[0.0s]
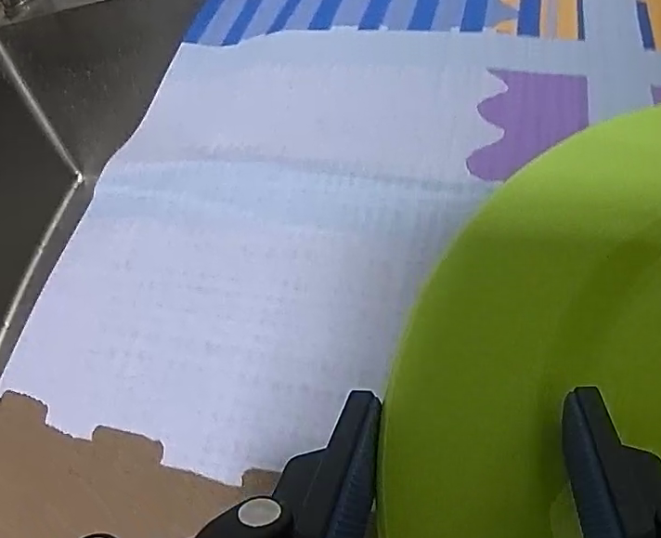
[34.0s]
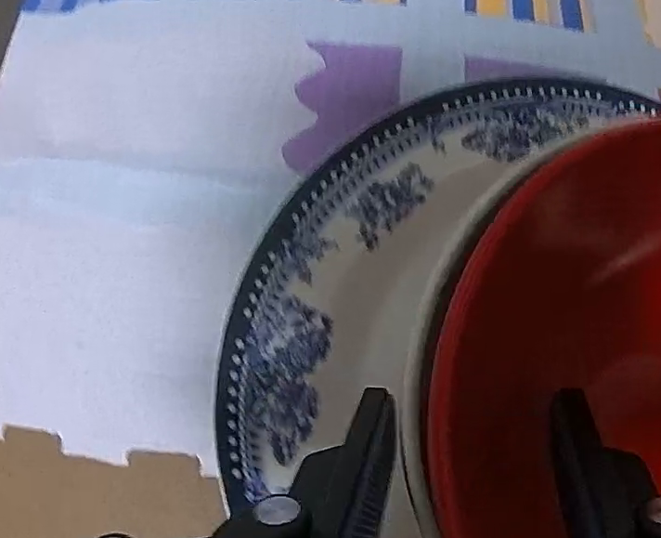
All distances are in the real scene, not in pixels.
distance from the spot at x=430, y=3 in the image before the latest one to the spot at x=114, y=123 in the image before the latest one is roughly 6.2 inches
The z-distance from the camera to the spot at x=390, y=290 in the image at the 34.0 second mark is 6.5 inches.
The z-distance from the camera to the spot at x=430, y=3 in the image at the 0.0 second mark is 9.2 inches.
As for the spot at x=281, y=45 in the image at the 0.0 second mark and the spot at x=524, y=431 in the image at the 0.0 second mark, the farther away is the spot at x=281, y=45 in the image at the 0.0 second mark.
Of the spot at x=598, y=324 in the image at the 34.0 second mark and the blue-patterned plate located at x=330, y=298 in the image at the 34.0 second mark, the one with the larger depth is the blue-patterned plate located at x=330, y=298 in the image at the 34.0 second mark.
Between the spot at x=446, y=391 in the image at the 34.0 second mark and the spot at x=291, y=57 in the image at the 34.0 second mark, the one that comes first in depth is the spot at x=446, y=391 in the image at the 34.0 second mark.
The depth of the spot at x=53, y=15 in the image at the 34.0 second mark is 9.1 inches.
